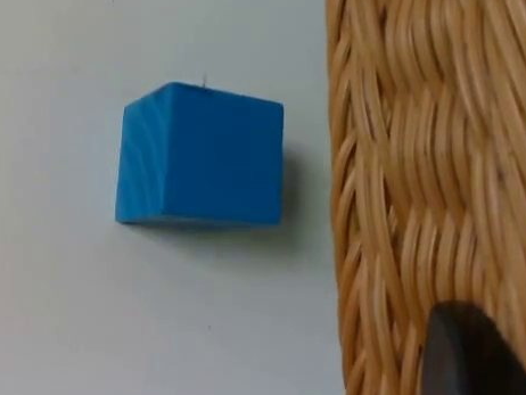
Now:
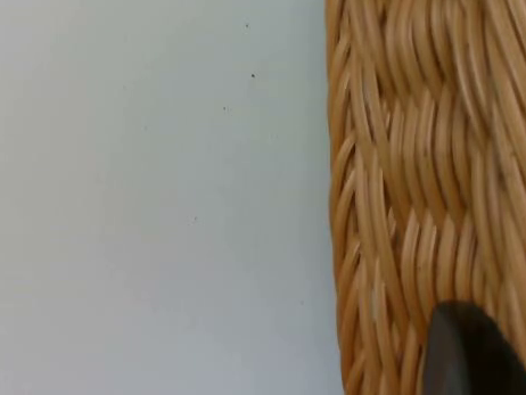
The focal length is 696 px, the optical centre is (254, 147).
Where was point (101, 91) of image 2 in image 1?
out of view
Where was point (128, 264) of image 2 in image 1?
out of view
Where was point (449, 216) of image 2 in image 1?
moved
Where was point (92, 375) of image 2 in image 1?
out of view
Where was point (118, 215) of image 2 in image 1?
out of view
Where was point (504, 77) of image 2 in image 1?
moved
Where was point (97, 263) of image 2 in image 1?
out of view
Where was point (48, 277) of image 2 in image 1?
out of view
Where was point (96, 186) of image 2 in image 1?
out of view
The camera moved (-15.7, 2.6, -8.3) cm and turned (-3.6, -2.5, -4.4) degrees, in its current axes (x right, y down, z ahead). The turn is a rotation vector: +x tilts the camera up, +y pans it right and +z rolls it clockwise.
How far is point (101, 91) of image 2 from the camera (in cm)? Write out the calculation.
Match in image 1: out of view, so can't triangulate
Depth: about 29.1 cm
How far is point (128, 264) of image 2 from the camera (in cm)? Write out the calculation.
Match in image 1: out of view, so can't triangulate
Depth: about 29.2 cm
